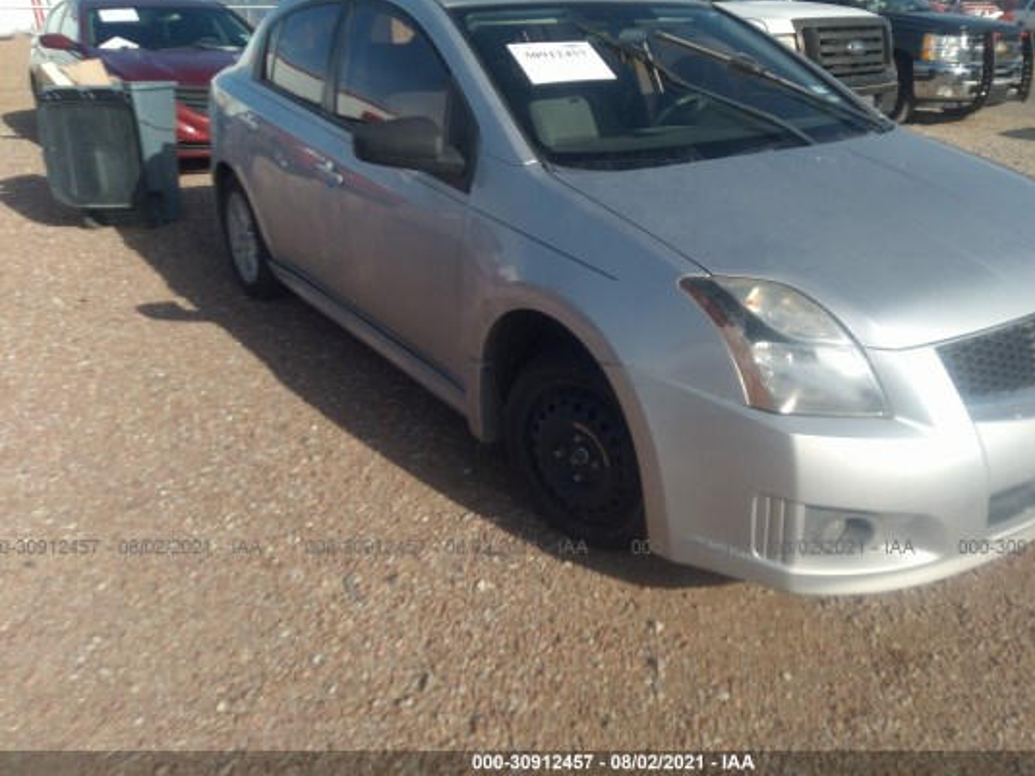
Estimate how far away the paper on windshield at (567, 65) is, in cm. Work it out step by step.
Edge pixels: (507, 45), (616, 78)
Actual size ≈ 39.8 cm
Apparent size = √((616 − 507)² + (78 − 45)²) = 114 px
Focal length ≈ 1010 px
Distance from the camera = focal length × actual size / apparent size = 1010 × 39.8 / 114 = 352.6 cm
